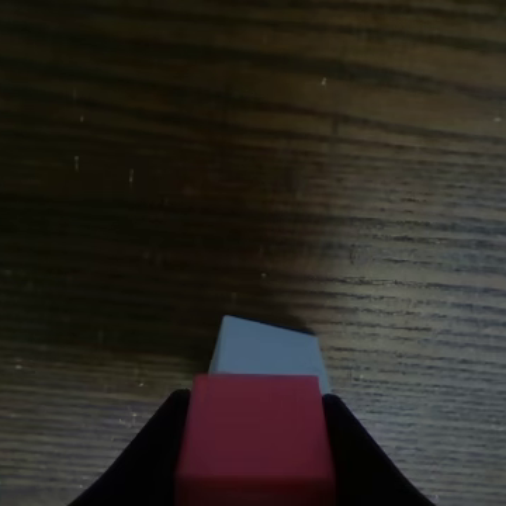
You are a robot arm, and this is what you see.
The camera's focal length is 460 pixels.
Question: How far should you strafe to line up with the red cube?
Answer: right 0.2cm

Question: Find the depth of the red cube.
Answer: 7.3cm

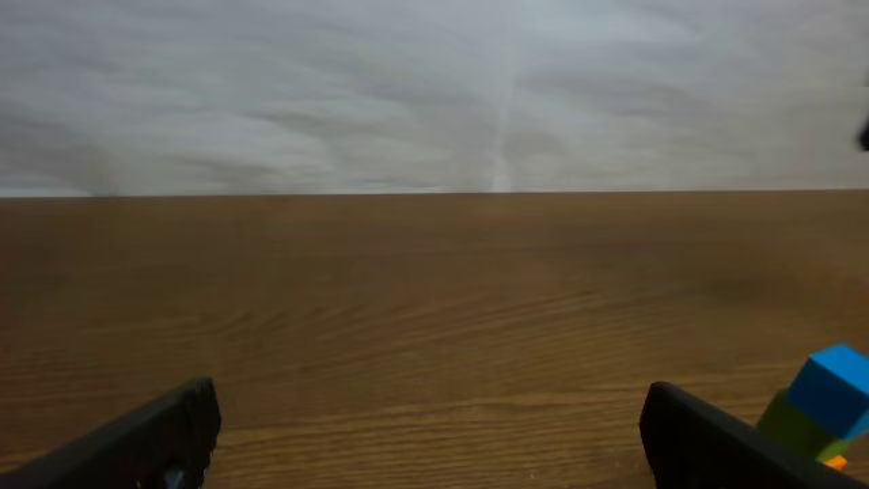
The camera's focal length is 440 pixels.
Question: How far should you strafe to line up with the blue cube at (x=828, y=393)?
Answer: right 18.2cm

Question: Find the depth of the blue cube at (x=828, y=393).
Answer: 20.3cm

